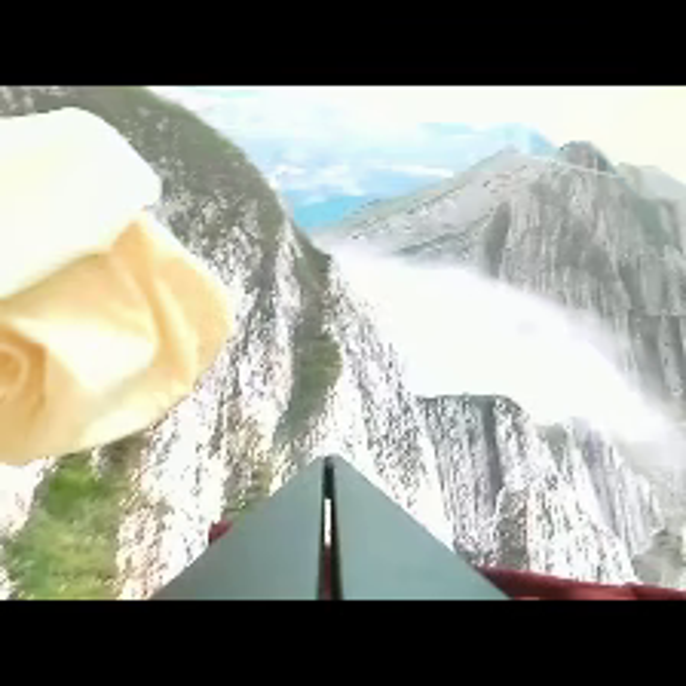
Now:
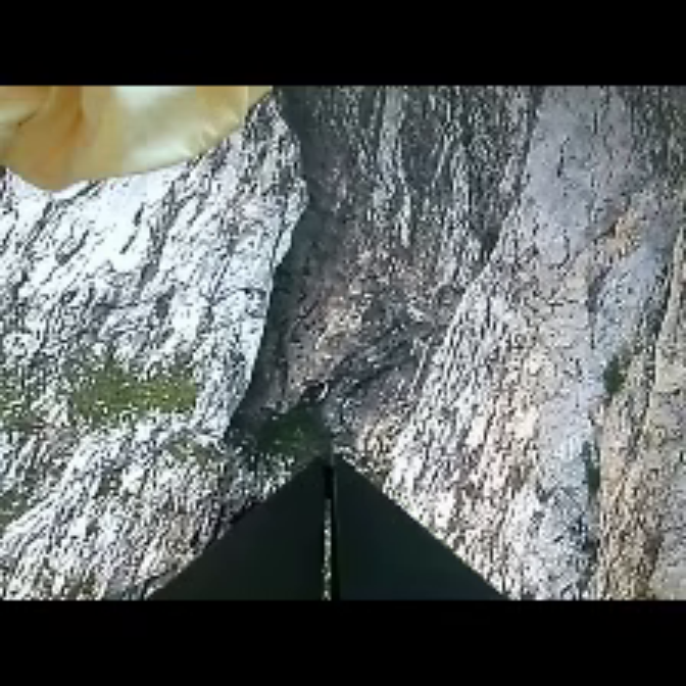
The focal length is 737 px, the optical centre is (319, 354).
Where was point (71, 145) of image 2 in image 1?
[37, 427]
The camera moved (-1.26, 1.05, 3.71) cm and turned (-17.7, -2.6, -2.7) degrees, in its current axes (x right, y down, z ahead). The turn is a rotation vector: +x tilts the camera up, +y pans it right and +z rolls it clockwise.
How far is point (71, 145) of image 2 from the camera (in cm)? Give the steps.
Same point in image 1: (37, 427)
Lens distortion: small
Corrected for the turn = (37, 427) rotated by (17.7, 2.6, 2.7) degrees = (72, 185)
Shift in y = 185 - 145 = 40 px
Pixels from centre = 185 - 354 = -169 px
Depth = (focal length * move down - pixels from centre * move ahead) / shift = (737 * 1.05 - (-169) * 3.71) / 40 = (773.85 - (-626.99)) / 40 = 1400.84 / 40 = 35.0 cm
